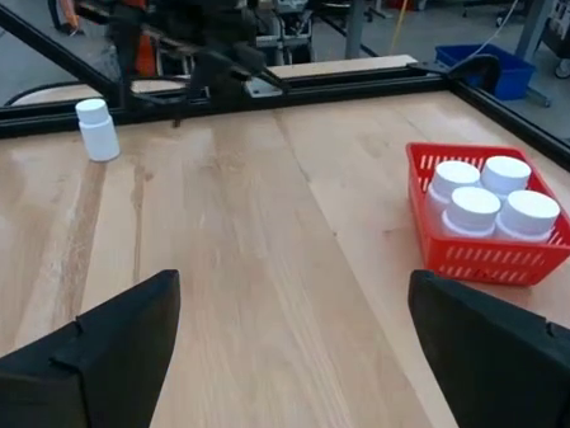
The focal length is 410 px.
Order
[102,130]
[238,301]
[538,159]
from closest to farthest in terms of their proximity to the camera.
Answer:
[238,301]
[102,130]
[538,159]

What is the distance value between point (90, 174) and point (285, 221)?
25.5 centimetres

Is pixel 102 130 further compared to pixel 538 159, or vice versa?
pixel 538 159

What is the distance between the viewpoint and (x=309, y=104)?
650 millimetres

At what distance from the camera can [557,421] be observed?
64 millimetres

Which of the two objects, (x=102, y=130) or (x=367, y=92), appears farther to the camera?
(x=367, y=92)

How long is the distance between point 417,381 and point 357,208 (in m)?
0.195

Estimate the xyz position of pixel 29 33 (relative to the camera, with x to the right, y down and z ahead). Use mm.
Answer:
(-327, -231, 497)

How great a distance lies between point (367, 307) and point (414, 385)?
70mm

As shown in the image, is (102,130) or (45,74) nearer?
(102,130)

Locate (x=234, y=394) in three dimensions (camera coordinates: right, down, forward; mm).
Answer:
(-35, 123, 276)

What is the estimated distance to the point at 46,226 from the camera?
1.344 ft

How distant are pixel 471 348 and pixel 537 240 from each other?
29.6cm

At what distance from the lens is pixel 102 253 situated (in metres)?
0.381

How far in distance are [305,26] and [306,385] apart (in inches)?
85.06

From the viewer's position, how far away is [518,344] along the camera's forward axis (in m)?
0.070

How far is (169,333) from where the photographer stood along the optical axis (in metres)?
0.094

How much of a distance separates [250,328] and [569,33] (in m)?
3.516

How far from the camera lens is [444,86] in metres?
0.692

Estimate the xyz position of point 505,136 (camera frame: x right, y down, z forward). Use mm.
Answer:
(296, -104, 573)

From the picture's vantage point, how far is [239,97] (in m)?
0.621

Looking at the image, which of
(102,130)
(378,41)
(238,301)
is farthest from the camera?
(378,41)

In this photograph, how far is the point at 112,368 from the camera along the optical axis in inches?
2.58
